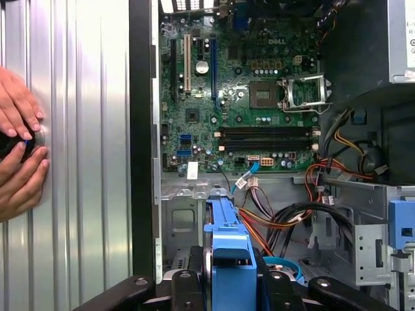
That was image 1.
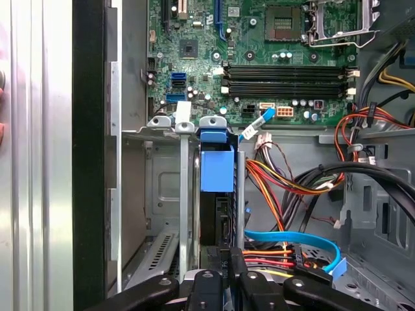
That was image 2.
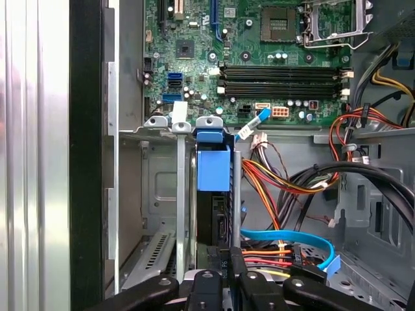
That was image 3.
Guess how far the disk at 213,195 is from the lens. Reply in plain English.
I'd estimate 17.0 cm.
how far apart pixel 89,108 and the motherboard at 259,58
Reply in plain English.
22.0 cm or so.
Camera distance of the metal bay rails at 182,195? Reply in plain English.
It's roughly 17.0 cm from the lens.
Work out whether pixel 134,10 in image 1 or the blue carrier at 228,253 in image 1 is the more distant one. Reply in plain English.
Pixel 134,10 in image 1 is further away.
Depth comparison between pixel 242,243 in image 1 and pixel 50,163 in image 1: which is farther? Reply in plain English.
Pixel 50,163 in image 1, it's more distant.
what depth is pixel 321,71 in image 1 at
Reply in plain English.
Looks like 39.8 cm.
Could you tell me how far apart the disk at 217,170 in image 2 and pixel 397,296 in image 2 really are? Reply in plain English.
It comes to 18.9 cm.
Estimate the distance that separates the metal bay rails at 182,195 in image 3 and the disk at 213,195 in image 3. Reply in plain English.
The distance is about 2.1 cm.
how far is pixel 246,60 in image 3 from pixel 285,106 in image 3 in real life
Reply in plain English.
I get 7.1 cm.
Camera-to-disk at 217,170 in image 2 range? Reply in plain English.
Roughly 16.4 cm from the viewpoint.
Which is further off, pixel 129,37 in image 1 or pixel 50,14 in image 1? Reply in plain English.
Probably pixel 50,14 in image 1.
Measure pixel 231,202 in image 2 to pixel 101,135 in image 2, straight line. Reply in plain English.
About 9.1 cm.
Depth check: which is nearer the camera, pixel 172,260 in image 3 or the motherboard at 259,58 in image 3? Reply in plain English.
Pixel 172,260 in image 3 sits closer.
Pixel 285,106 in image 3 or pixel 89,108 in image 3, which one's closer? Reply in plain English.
Pixel 89,108 in image 3 is in front.
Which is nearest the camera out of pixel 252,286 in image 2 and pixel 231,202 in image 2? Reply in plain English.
That would be pixel 252,286 in image 2.
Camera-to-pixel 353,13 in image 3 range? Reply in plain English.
The depth is 29.0 cm.
